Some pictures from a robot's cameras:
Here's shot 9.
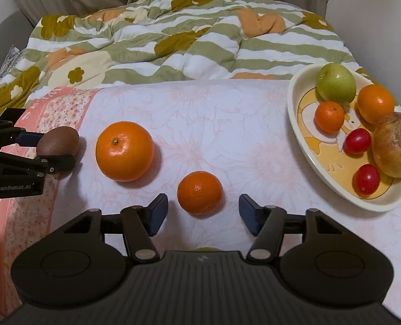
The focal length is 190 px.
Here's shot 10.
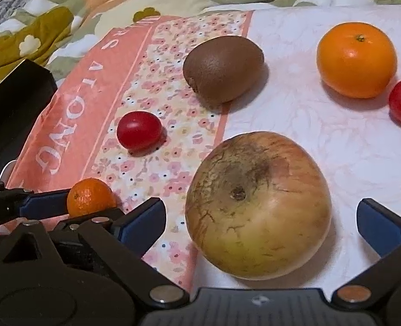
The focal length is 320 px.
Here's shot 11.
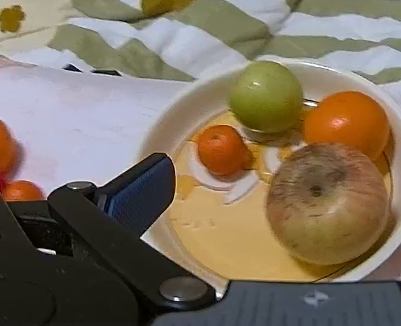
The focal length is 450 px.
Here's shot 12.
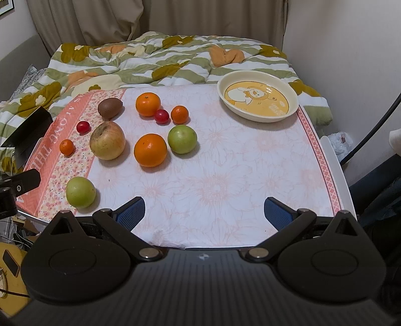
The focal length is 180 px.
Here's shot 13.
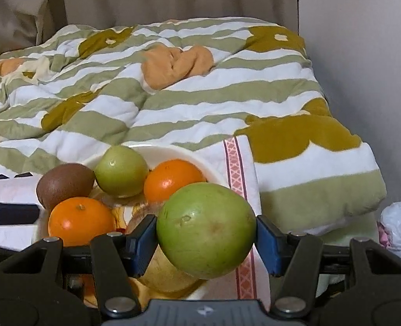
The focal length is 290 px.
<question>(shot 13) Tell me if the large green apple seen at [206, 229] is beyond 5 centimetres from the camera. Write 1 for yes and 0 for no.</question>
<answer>1</answer>
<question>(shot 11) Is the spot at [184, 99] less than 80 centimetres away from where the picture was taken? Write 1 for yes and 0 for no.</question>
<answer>1</answer>
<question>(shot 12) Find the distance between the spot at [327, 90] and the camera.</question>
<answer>The estimated depth of the spot at [327, 90] from the camera is 81.3 centimetres.</answer>
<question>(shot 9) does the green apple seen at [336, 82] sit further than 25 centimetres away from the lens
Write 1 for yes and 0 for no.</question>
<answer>0</answer>
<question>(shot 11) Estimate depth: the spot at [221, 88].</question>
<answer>The spot at [221, 88] is at a depth of 36.1 centimetres.</answer>
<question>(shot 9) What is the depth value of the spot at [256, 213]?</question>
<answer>The picture puts the spot at [256, 213] at a depth of 10.6 centimetres.</answer>
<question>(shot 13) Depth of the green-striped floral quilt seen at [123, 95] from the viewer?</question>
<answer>The camera's distance to the green-striped floral quilt seen at [123, 95] comes out to 72.0 centimetres.</answer>
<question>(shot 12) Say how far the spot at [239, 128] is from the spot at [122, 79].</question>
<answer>The real-world distance between the spot at [239, 128] and the spot at [122, 79] is approximately 71.8 centimetres.</answer>
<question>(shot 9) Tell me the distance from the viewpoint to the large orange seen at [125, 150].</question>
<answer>Looking through the camera, the large orange seen at [125, 150] is about 15.8 centimetres away.</answer>
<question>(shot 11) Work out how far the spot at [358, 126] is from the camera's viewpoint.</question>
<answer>The z-distance from the camera to the spot at [358, 126] is 28.0 centimetres.</answer>
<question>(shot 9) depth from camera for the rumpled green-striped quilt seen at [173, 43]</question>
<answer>The depth at the rumpled green-striped quilt seen at [173, 43] is 55.5 centimetres.</answer>
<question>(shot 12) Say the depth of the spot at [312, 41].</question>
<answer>The depth at the spot at [312, 41] is 83.0 centimetres.</answer>
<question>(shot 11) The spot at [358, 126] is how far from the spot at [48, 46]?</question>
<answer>Measured point to point, the spot at [48, 46] and the spot at [358, 126] are 69.6 centimetres apart.</answer>
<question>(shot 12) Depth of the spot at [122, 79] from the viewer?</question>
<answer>From the look of it, the spot at [122, 79] is 81.6 centimetres from the camera.</answer>
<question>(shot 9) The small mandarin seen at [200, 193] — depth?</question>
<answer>The picture puts the small mandarin seen at [200, 193] at a depth of 14.7 centimetres.</answer>
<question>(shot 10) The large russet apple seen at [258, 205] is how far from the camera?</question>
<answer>The large russet apple seen at [258, 205] has a depth from the camera of 12.9 centimetres.</answer>
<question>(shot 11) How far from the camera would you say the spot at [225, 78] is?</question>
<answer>Looking through the camera, the spot at [225, 78] is about 35.9 centimetres away.</answer>
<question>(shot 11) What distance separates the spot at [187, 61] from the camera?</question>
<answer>Looking through the camera, the spot at [187, 61] is about 67.4 centimetres away.</answer>
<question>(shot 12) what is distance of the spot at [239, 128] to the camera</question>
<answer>Measured from the camera, the spot at [239, 128] is 38.3 centimetres away.</answer>
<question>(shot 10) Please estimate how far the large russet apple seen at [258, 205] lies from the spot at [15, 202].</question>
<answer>Measured point to point, the large russet apple seen at [258, 205] and the spot at [15, 202] are 16.2 centimetres apart.</answer>
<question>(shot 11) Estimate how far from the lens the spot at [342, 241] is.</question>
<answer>Along the camera's viewing axis, the spot at [342, 241] is 23.4 centimetres out.</answer>
